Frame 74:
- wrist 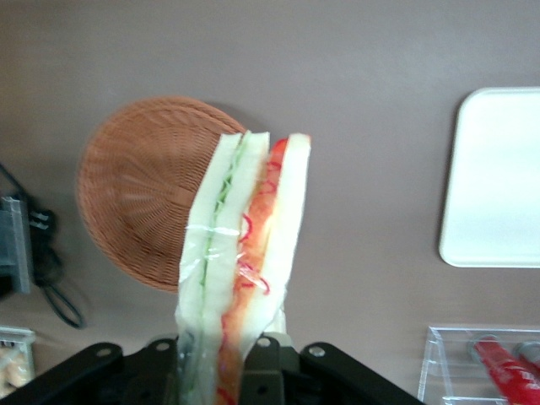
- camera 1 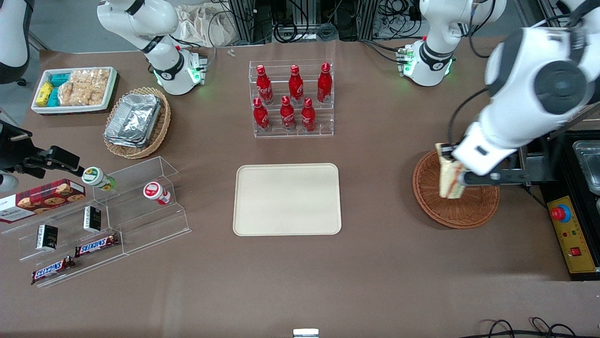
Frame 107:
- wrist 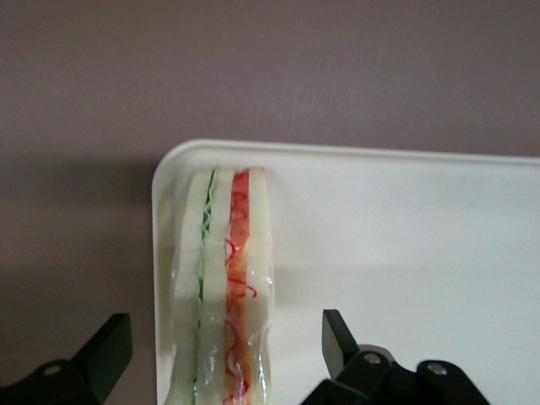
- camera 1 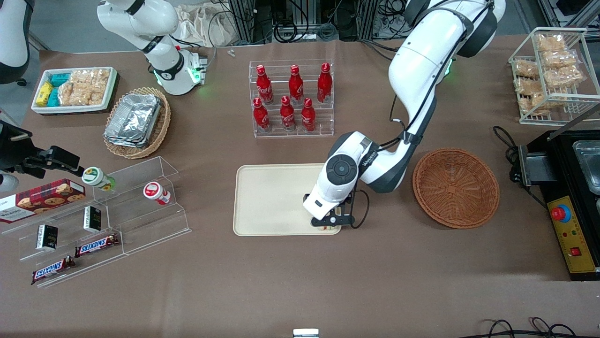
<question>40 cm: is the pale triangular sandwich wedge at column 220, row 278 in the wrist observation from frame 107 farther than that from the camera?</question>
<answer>no</answer>
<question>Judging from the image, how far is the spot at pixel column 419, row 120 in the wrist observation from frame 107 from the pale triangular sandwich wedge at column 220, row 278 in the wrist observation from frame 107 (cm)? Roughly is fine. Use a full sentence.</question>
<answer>As the crow flies, the spot at pixel column 419, row 120 in the wrist observation from frame 107 to the pale triangular sandwich wedge at column 220, row 278 in the wrist observation from frame 107 is 18 cm.</answer>
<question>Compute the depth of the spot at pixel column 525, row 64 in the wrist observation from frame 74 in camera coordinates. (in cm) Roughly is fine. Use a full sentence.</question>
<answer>From the lens, the spot at pixel column 525, row 64 in the wrist observation from frame 74 is about 44 cm away.</answer>
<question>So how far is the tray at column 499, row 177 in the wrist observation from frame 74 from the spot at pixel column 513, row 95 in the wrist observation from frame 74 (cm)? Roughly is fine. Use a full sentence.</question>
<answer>Taking depth into account, the tray at column 499, row 177 in the wrist observation from frame 74 and the spot at pixel column 513, row 95 in the wrist observation from frame 74 are 11 cm apart.</answer>
